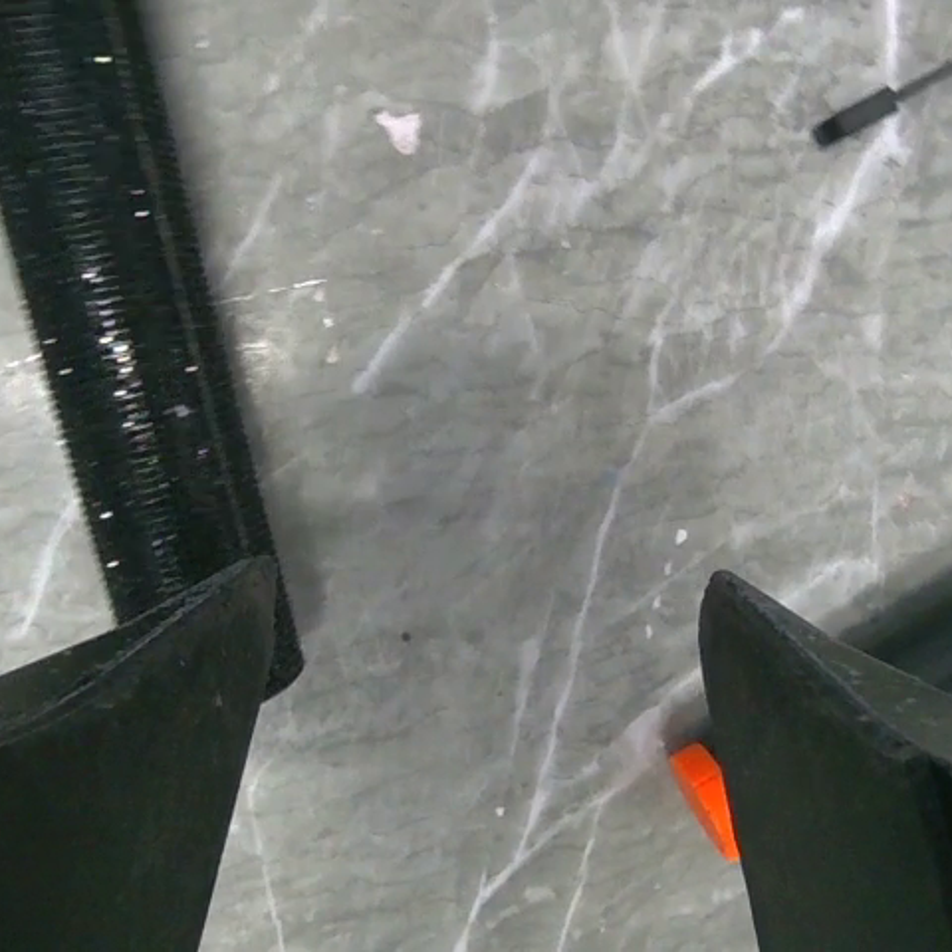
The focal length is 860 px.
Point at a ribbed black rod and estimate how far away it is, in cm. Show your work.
Location: (110, 298)
Edge pixels: (28, 313), (203, 264)
Span in the image = √((203 − 28)² + (313 − 264)²) = 182 px
Actual span ≈ 3.7 cm
Distance = focal length × actual span ÷ span in the image = 860 × 3.7 ÷ 182 = 17.5 cm
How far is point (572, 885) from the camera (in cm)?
25.4
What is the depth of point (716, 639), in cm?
13.4
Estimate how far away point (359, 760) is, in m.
0.236
